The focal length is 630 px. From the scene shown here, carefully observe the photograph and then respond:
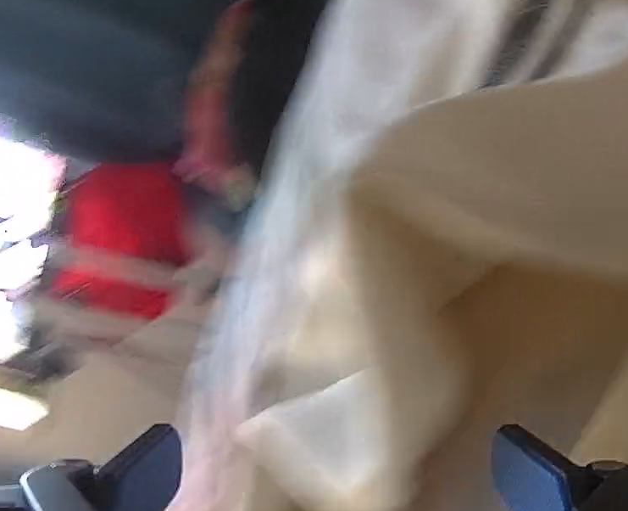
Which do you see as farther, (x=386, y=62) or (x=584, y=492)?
(x=386, y=62)

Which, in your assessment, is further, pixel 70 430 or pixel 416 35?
pixel 70 430

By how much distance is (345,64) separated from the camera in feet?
1.467

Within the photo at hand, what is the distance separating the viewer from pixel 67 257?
3.988ft

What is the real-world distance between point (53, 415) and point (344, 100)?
1.641 metres

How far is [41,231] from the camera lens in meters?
1.231

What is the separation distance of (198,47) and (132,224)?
48.7 cm

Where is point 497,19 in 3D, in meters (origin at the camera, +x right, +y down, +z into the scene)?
(0.089, -0.117, 0.286)

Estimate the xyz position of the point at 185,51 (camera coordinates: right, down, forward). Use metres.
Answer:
(-0.312, -0.494, 1.448)

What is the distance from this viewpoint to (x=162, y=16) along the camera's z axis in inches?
55.94

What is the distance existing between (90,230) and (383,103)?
99.6 centimetres

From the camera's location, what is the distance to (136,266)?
1.269 m

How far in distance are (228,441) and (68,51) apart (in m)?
1.217

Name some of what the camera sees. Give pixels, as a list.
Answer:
- cream cloth (365, 438)

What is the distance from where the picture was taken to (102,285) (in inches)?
49.87

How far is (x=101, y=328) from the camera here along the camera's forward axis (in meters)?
1.077

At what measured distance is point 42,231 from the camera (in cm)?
123.1
